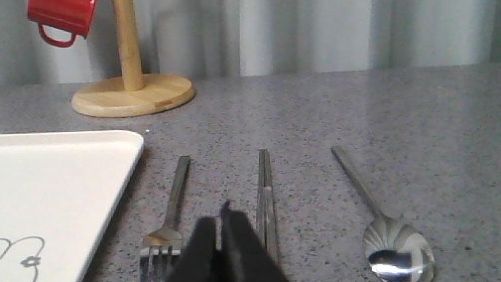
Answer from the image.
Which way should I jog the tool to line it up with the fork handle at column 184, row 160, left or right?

Left

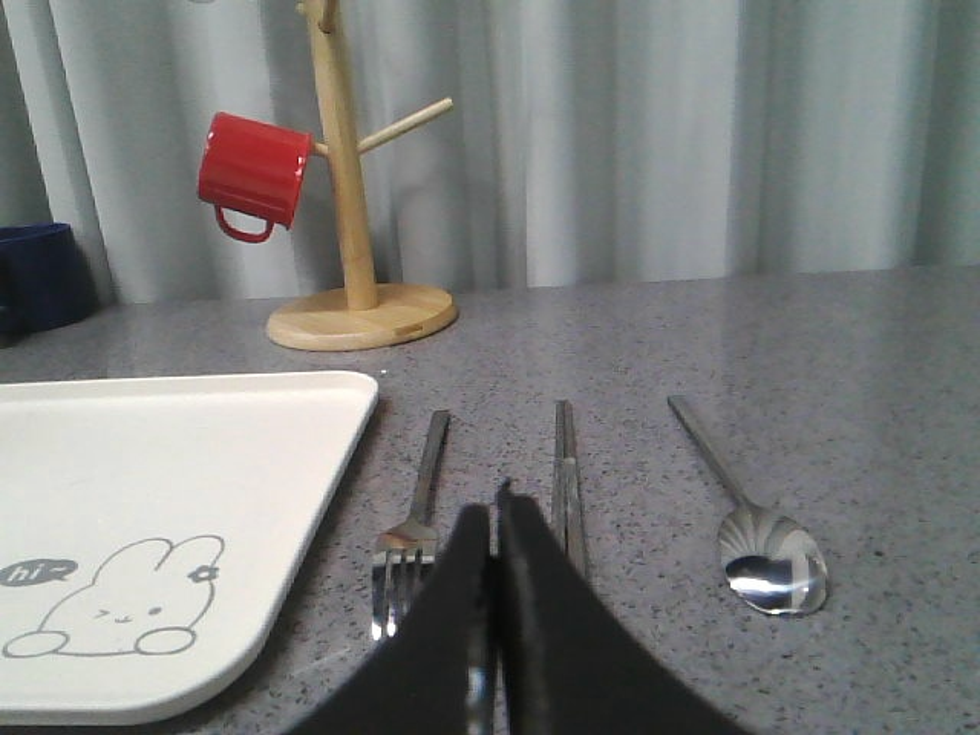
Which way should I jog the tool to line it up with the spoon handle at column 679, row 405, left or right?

Right

